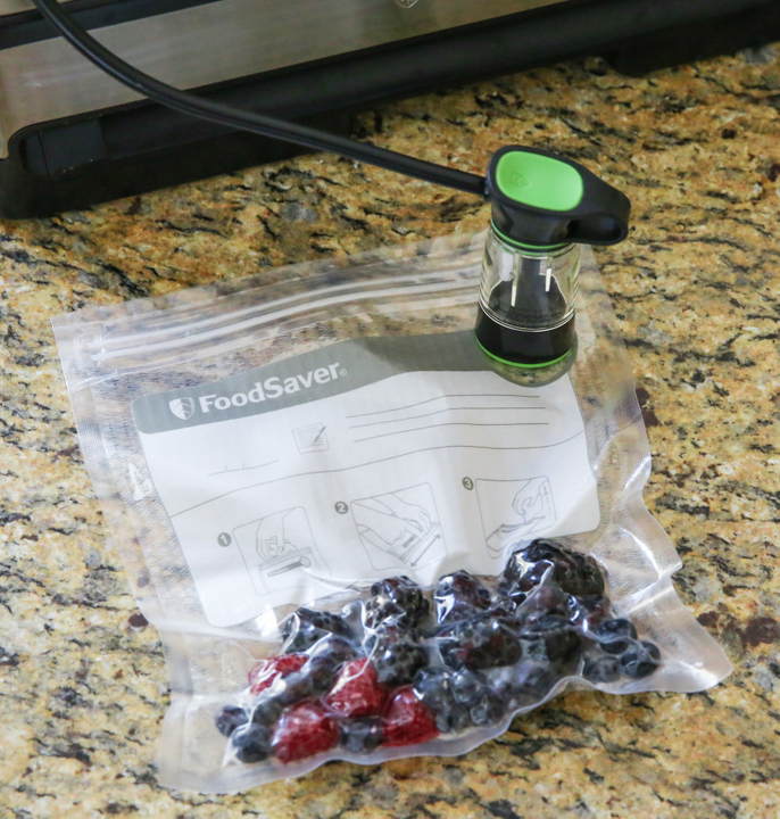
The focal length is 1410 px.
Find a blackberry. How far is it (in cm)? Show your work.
Position in the image: (561, 564)
Endpoints: (504, 568), (600, 572)
Apparent size = sqrt((600 - 504)**2 + (572 - 568)**2) = 96 px
Real size ~ 3.1 cm
Distance from the camera = focal length * real size / apparent size = 1410 * 3.1 / 96 = 45.5 cm
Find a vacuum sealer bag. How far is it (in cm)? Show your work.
Position in the image: (373, 512)
Endpoints: (73, 407), (728, 667)
Apparent size = sqrt((728 - 73)**2 + (667 - 407)**2) = 705 px
Real size ~ 23.5 cm
Distance from the camera = focal length * real size / apparent size = 1410 * 23.5 / 705 = 47.0 cm
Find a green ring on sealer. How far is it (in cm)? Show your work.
Position in the image: (517, 363)
Endpoints: (480, 348), (561, 361)
Apparent size = sqrt((561 - 480)**2 + (361 - 348)**2) = 82 px
Real size ~ 2.9 cm
Distance from the camera = focal length * real size / apparent size = 1410 * 2.9 / 82 = 49.9 cm
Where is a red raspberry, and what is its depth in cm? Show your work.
Position in the image: (407, 720)
Endpoints: (397, 691), (416, 743)
Apparent size = sqrt((416 - 397)**2 + (743 - 691)**2) = 55 px
Real size ~ 1.7 cm
Distance from the camera = focal length * real size / apparent size = 1410 * 1.7 / 55 = 43.6 cm
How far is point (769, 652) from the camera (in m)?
0.448
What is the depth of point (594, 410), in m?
0.497
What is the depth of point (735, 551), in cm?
47.0
